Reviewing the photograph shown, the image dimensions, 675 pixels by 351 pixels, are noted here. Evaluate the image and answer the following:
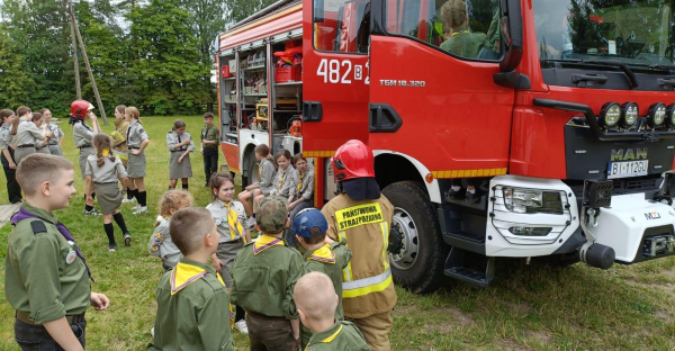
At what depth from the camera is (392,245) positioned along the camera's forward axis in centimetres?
470

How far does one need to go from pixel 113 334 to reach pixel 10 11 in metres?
56.2

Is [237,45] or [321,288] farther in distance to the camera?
[237,45]

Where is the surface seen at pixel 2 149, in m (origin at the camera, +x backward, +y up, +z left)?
(-8.81, 0.47, 5.92)

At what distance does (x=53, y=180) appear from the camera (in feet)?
7.45

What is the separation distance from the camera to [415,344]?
3.86 meters

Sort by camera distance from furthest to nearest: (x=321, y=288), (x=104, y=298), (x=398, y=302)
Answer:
(x=398, y=302)
(x=104, y=298)
(x=321, y=288)

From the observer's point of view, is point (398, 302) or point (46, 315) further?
point (398, 302)

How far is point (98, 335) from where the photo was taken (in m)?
4.06

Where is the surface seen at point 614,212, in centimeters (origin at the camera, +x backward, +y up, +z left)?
(-368, -27, -204)

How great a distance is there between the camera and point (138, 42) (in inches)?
1713

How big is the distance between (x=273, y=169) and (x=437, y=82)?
335cm

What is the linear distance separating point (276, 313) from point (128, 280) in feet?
10.6

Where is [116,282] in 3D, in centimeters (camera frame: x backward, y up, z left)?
(-520, -112, 231)

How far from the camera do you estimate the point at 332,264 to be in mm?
2666

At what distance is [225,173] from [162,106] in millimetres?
41472

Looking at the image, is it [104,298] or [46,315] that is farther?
[104,298]

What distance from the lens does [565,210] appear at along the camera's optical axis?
366 centimetres

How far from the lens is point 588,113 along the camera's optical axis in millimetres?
3504

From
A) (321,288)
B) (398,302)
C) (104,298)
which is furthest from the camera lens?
(398,302)

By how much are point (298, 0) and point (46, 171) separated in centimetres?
511

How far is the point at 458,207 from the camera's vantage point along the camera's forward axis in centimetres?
416

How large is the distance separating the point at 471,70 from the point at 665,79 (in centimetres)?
157
